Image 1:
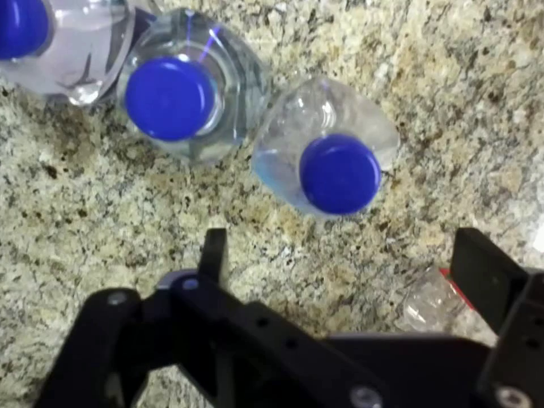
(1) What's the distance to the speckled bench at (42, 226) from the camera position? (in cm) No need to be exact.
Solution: 35 cm
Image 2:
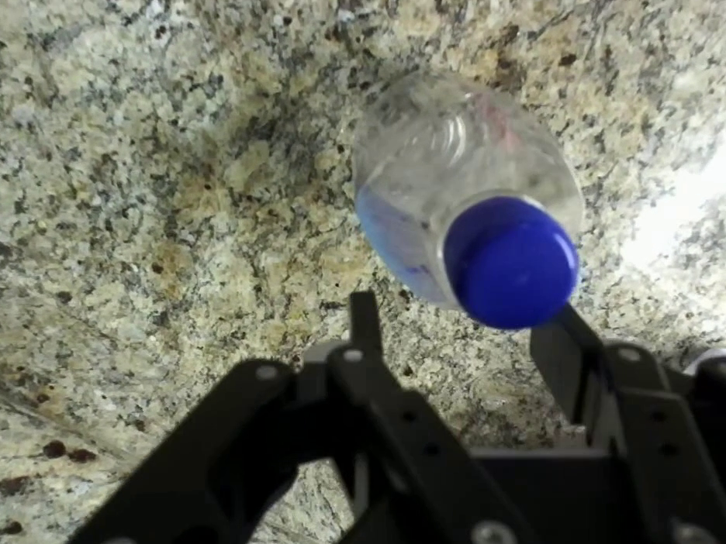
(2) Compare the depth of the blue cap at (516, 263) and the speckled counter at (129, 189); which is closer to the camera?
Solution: the blue cap
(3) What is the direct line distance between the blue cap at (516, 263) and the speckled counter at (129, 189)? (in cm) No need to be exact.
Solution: 24 cm
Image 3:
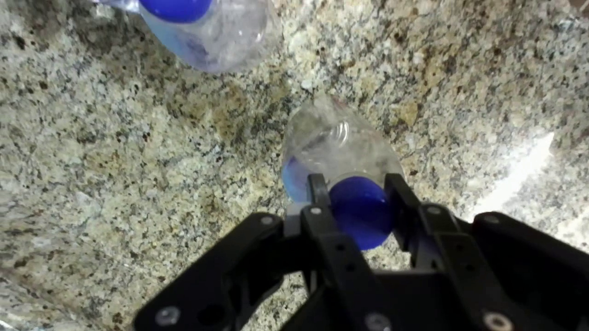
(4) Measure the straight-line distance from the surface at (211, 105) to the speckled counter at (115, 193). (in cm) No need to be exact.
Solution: 14 cm
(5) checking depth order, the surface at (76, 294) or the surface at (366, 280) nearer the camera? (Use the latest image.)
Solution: the surface at (366, 280)
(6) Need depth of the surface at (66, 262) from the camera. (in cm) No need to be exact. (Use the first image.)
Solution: 37 cm
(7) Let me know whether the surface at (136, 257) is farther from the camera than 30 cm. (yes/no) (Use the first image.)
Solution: yes
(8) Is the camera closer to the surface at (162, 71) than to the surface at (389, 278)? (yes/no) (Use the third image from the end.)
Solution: yes
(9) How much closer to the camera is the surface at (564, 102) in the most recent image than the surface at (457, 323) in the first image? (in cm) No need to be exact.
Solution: 6 cm
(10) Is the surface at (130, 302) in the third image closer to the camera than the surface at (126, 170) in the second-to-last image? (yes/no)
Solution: no
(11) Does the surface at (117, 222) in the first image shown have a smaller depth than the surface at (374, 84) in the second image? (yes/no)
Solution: no
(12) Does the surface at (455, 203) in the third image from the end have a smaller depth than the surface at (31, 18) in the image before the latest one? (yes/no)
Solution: no
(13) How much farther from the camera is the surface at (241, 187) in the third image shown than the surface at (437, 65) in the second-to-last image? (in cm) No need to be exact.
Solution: 7 cm
